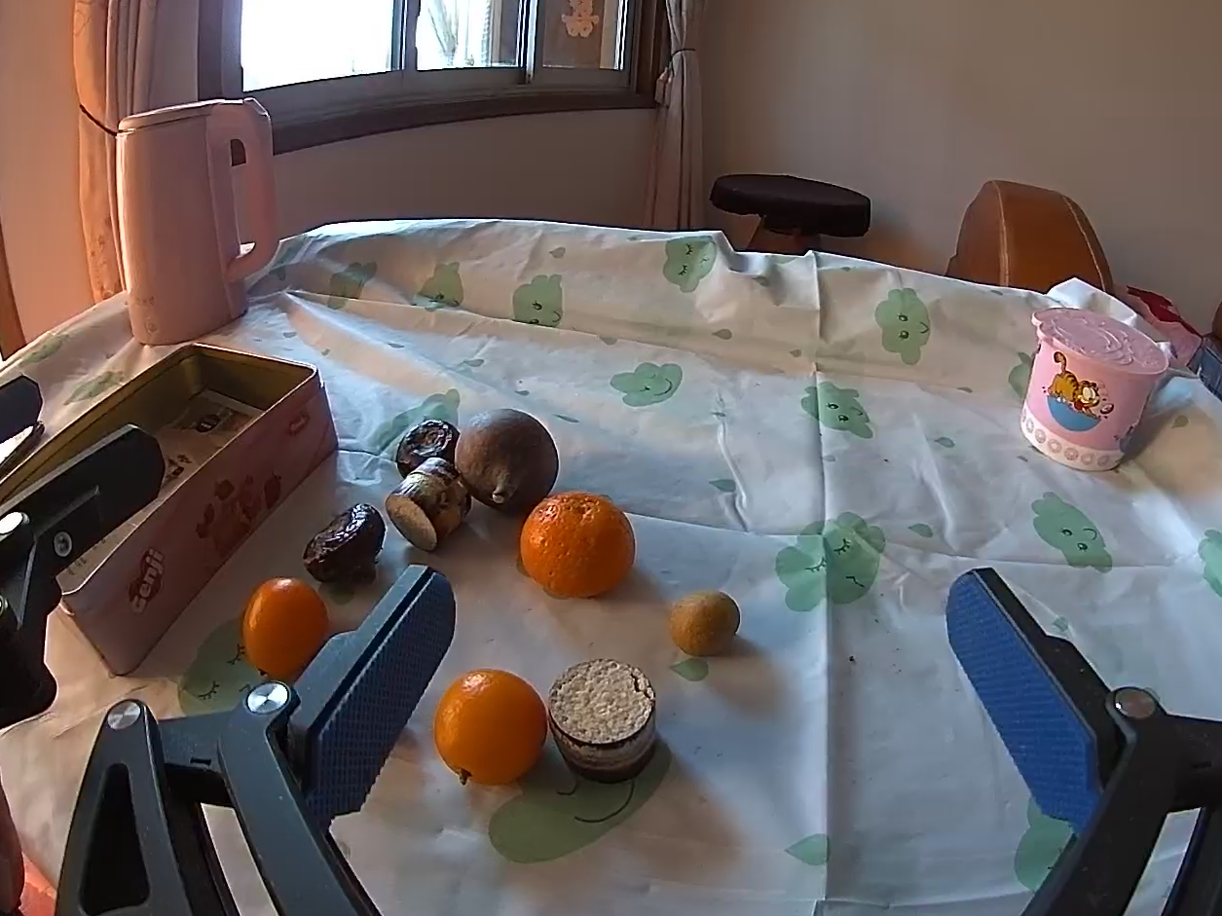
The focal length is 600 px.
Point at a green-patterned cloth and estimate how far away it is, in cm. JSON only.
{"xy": [807, 441], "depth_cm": 34.0}
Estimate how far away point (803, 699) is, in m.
0.195
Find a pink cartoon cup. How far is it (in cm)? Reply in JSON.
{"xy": [1093, 366], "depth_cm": 31.1}
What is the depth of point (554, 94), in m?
1.747
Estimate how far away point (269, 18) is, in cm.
88.2
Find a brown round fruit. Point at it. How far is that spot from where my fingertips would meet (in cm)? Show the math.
Where the fingertips would meet: pixel (702, 563), depth ~ 12.9 cm
Brown round fruit: pixel (504, 455), depth ~ 25.2 cm
Ahead = object depth - fingertip depth = 25.2 - 12.9 = 12.3 cm
Right of the fingertips ~ -8.6 cm
Down from the fingertips ~ -1.2 cm
Total distance = sqrt(ahead**2 + right**2 + down**2) = sqrt(12.3**2 + (-8.6)**2 + (-1.2)**2) = 15.1 cm
